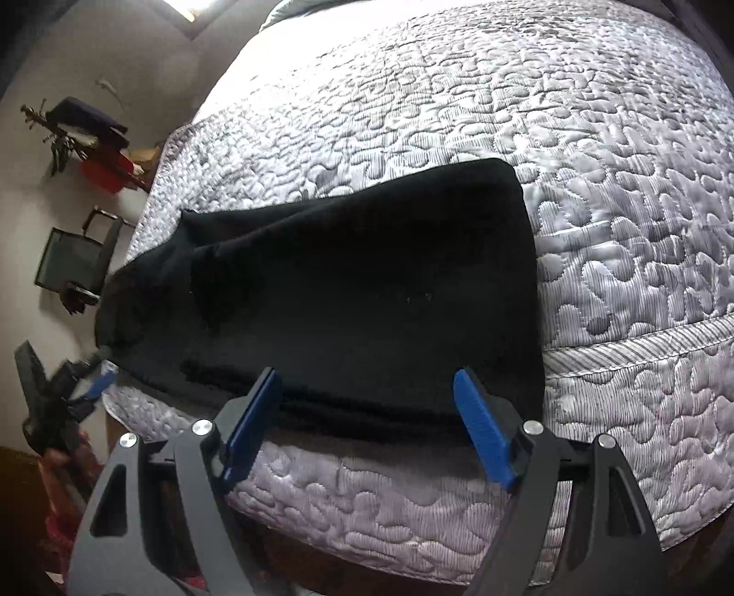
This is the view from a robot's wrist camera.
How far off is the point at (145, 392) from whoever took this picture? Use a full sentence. The point at (145, 392) appears at a camera distance of 10.9 inches.
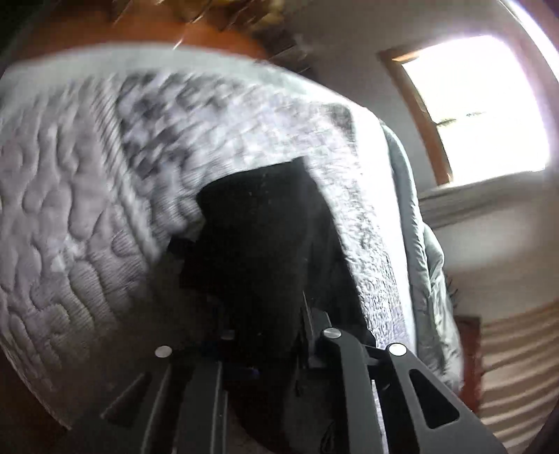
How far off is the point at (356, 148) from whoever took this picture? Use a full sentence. The point at (356, 148) appears at a camera distance of 22.2 inches.
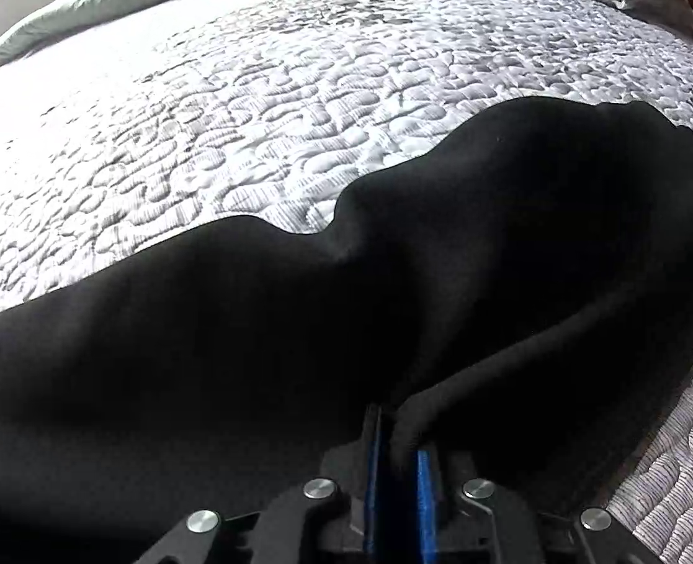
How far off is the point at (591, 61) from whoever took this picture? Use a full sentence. The point at (591, 61) appears at a camera distance of 10.9 inches.
